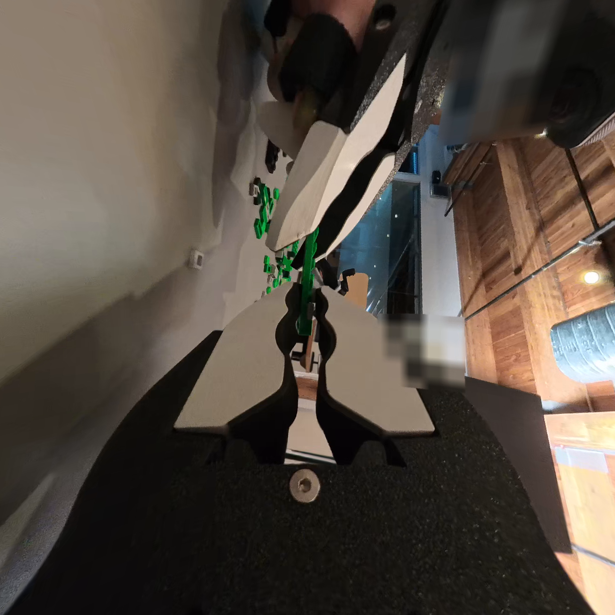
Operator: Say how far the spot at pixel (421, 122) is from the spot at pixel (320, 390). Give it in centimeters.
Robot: 16.6 centimeters
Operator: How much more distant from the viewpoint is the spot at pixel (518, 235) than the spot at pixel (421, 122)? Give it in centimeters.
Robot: 317.2 centimeters
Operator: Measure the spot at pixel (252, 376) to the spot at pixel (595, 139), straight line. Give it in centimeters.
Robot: 18.5 centimeters
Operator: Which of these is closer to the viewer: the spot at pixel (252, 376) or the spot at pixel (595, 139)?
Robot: The spot at pixel (252, 376)
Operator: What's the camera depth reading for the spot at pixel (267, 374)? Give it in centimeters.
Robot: 7.7 centimeters
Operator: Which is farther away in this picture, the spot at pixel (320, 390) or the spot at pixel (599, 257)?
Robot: The spot at pixel (599, 257)
